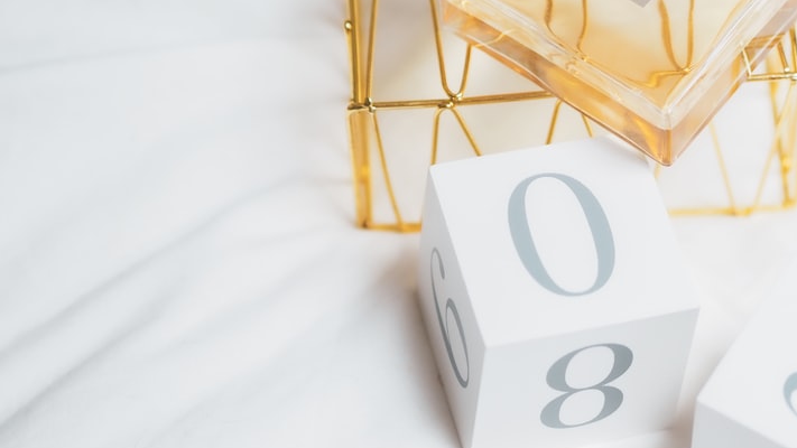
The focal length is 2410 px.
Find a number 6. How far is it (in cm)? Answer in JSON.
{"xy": [444, 325], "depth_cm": 55.1}
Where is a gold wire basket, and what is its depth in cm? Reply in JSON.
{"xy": [484, 93], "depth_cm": 60.4}
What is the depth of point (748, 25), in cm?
55.4
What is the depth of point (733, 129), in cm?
61.0
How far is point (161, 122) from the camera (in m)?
0.606
